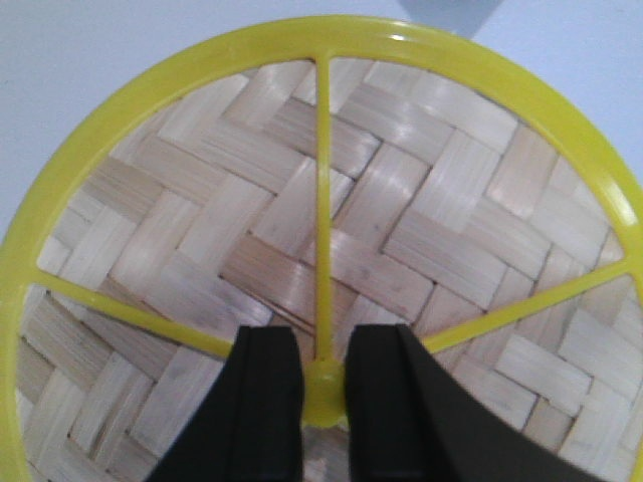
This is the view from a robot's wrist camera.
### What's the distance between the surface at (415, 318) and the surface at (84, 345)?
9.4 cm.

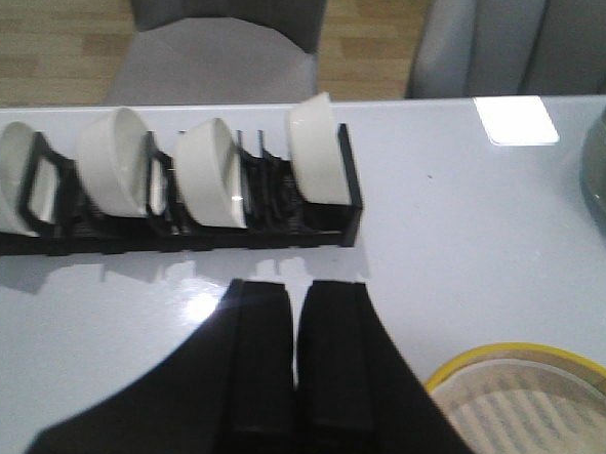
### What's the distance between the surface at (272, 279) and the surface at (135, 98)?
71.7 cm.

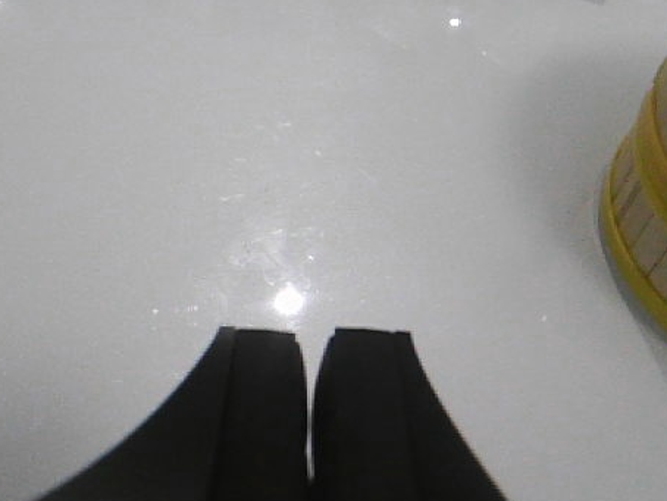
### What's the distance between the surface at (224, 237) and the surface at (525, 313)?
17.4 cm.

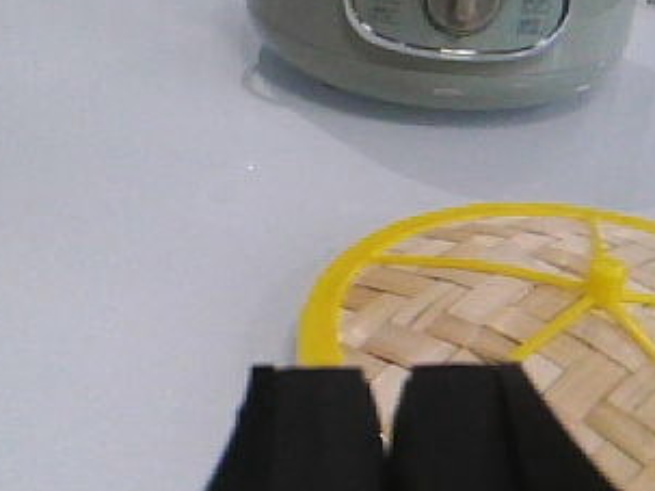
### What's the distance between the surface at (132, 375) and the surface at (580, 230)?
19.9 cm.

